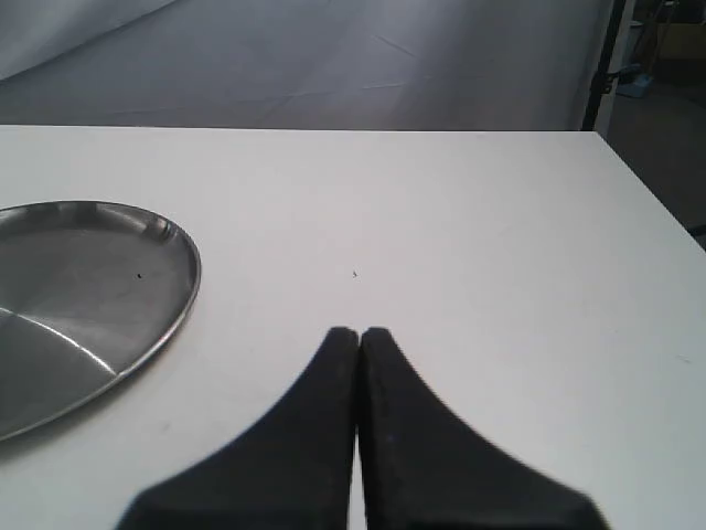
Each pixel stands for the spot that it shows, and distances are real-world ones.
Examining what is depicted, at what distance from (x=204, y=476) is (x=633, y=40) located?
11.587ft

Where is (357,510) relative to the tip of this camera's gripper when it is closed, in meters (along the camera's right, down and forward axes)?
(0.001, 0.102, 0.158)

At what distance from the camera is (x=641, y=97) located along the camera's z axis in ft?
9.334

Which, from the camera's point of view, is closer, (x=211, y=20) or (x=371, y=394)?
(x=371, y=394)

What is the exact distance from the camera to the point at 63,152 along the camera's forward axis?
61.3 centimetres

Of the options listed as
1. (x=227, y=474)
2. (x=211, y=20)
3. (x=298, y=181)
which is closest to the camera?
(x=227, y=474)

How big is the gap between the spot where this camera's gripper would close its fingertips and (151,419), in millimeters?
241

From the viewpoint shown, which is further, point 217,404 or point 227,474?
point 217,404

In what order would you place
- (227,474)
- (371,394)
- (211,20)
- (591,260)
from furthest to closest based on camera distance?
(211,20) > (591,260) > (371,394) > (227,474)

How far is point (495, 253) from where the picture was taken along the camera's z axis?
46.2 cm

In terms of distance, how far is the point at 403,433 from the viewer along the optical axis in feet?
0.242

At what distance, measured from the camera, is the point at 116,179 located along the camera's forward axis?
1.846ft

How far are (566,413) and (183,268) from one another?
0.290 m

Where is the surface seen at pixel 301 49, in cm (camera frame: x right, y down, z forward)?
(-9.7, -37.1, 104.7)

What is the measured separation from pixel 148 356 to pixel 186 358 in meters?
0.026

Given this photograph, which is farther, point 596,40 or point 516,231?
point 596,40

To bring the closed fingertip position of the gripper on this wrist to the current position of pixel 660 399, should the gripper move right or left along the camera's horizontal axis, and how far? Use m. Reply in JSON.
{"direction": "right", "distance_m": 0.187}

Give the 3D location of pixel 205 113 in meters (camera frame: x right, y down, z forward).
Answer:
(-0.298, -0.263, 1.110)

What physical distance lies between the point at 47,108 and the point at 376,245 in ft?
2.990

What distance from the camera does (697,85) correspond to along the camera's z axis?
299.6 centimetres

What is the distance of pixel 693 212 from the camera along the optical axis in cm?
187.9

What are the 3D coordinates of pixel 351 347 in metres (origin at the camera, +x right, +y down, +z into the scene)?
(0.000, 0.020, 0.104)

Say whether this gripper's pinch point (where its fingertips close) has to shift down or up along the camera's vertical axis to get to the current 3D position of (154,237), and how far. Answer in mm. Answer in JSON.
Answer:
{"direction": "up", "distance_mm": 38}

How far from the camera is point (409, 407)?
0.082 meters

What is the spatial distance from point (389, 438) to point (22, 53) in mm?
1195

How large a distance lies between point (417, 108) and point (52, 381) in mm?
906

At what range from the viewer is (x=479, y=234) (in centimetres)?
48.5
